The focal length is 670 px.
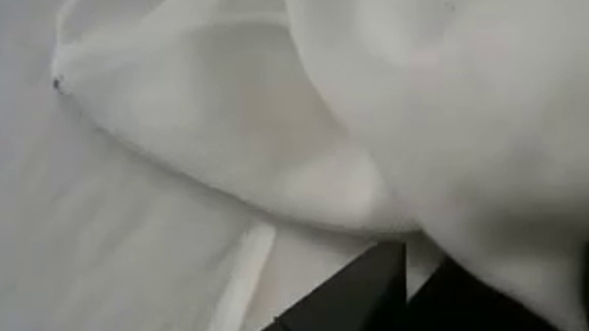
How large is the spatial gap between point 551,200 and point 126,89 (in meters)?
0.09

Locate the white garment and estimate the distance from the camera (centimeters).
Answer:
(503, 266), 11.1 centimeters

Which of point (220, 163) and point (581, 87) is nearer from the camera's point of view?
point (581, 87)

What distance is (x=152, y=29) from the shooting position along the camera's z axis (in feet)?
0.49

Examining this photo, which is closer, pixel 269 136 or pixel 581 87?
pixel 581 87

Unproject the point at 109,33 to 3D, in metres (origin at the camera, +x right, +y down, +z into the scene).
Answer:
(-0.039, -0.029, 0.153)

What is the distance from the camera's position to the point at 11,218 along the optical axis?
0.15 meters

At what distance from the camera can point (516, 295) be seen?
4.40 inches

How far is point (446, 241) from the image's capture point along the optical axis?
11.4 cm

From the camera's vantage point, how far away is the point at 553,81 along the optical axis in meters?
0.10

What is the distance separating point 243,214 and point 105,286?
0.03 meters

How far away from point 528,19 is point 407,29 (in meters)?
0.03

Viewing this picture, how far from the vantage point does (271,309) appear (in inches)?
5.06

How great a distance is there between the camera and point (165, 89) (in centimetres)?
14.3

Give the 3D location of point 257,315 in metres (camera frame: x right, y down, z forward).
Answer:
(-0.006, 0.028, 0.129)

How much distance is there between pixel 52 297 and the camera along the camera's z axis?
138mm

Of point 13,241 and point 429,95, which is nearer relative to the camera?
point 429,95
